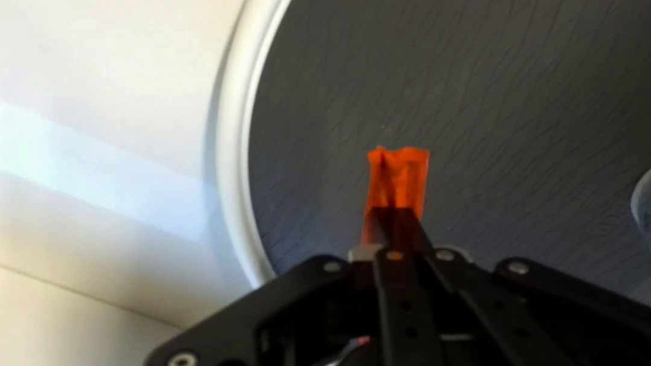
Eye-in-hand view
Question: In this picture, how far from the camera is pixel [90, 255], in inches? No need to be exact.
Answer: Approximately 13 in.

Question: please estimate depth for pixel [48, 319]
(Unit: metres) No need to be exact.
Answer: 0.35 m, roughly.

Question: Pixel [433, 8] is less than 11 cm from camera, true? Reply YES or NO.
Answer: NO

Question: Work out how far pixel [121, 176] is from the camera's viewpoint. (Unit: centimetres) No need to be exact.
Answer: Pixel [121, 176] sits about 29 cm away.

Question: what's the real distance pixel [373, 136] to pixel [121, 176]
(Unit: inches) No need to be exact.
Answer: Around 7 in.

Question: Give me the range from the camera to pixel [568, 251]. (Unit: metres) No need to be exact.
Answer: The depth is 0.27 m.

